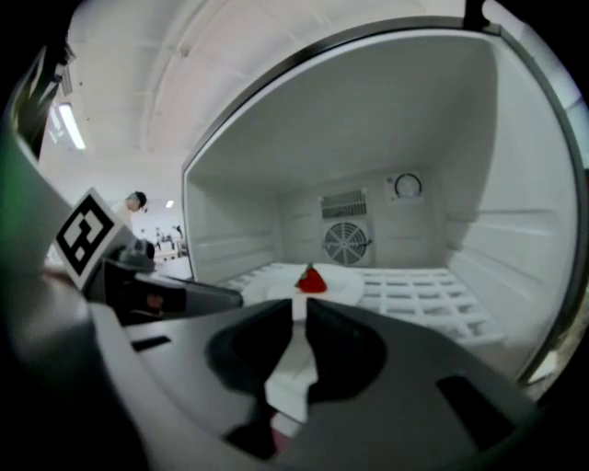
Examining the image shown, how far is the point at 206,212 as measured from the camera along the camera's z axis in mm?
209

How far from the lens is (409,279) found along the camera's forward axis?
156 mm

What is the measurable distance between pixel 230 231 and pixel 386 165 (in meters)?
0.30

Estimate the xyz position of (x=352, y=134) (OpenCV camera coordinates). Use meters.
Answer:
(0.060, -0.105, 0.127)

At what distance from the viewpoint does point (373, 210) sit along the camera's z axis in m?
0.23

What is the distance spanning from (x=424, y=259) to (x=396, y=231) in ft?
0.23

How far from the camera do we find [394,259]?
0.21 meters

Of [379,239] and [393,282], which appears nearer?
[393,282]

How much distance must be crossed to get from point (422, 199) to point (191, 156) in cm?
35.9

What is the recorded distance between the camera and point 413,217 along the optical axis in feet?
0.62

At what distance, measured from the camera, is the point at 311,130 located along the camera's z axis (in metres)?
0.12

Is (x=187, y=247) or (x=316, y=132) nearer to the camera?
(x=316, y=132)

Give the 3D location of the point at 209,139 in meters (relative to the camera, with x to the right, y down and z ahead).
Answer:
(-0.099, -0.104, 0.125)

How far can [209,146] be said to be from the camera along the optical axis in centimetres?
13.0

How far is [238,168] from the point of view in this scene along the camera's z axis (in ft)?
0.63

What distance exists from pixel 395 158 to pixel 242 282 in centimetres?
31.7

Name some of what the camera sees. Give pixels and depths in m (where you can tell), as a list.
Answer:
- strawberry (312, 279)
- plate (342, 287)
- fan grille (346, 243): 0.248 m

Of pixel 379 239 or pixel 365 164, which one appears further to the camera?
pixel 379 239
